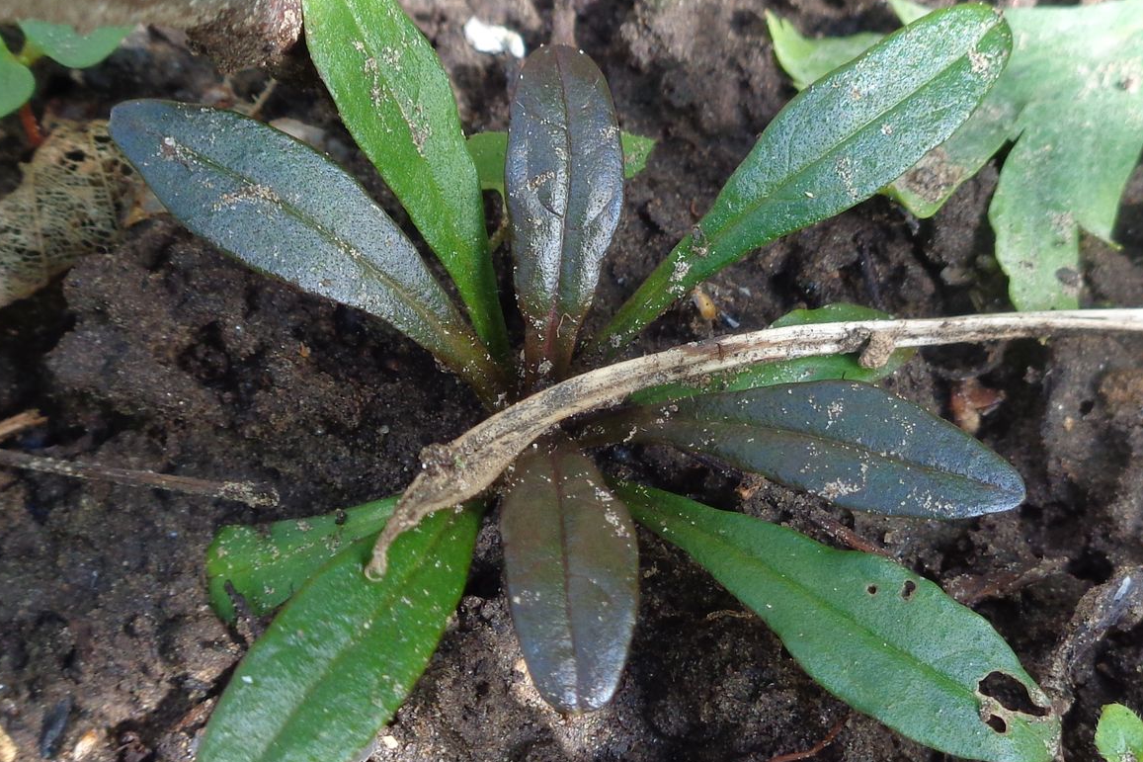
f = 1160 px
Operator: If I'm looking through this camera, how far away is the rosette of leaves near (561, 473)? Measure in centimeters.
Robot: approximately 12 cm
